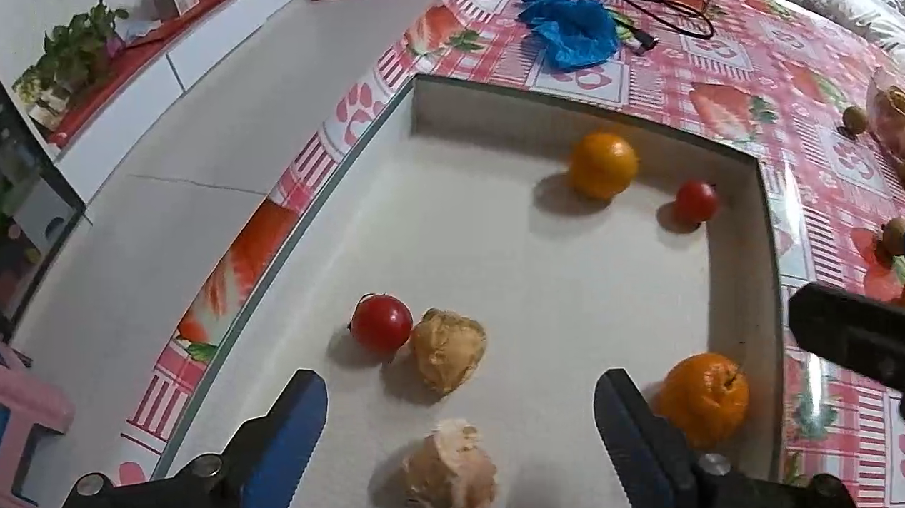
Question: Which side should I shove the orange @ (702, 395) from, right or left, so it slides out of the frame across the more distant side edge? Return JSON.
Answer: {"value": "right"}

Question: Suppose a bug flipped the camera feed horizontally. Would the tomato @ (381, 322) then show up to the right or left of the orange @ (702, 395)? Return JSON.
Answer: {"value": "right"}

